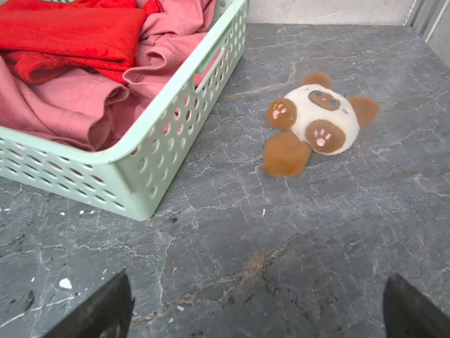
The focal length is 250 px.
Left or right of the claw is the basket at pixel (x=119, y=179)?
left
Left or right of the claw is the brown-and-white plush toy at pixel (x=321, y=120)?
right
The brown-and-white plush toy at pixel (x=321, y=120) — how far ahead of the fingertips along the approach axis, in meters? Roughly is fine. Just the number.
0.13
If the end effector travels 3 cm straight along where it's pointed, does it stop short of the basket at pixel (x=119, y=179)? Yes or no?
Yes.
